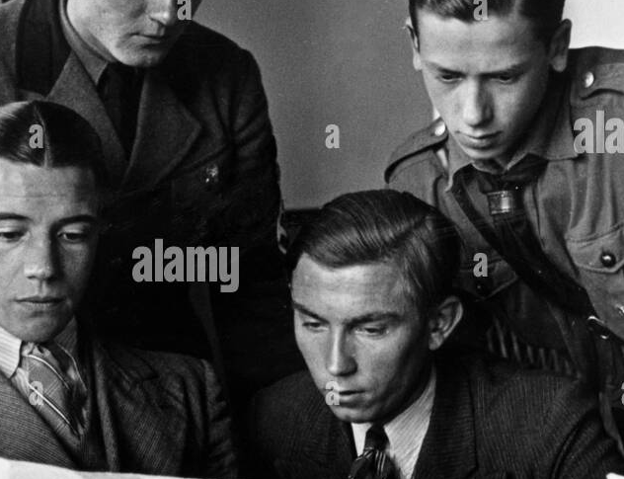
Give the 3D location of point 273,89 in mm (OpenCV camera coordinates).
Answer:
(-44, -173, 1694)

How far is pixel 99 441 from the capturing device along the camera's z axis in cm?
159

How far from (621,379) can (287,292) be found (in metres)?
0.42

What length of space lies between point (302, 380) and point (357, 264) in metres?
0.15

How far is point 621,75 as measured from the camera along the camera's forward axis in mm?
1769

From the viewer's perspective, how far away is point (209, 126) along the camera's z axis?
167 centimetres

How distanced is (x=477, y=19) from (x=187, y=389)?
0.54m

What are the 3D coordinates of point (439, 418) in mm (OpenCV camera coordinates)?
(145, 204, 1673)

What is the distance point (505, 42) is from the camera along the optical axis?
1.72 metres

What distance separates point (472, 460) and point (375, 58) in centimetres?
48

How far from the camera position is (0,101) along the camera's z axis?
1.58 meters

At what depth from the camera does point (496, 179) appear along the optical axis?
5.69 feet

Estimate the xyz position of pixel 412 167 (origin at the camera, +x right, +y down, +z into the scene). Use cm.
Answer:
(12, -8, 172)

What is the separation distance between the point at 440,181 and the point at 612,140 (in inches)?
8.3

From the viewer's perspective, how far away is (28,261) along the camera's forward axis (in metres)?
1.55

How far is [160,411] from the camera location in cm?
161

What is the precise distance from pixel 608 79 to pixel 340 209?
0.36 metres

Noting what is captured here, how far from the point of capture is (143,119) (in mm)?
1630
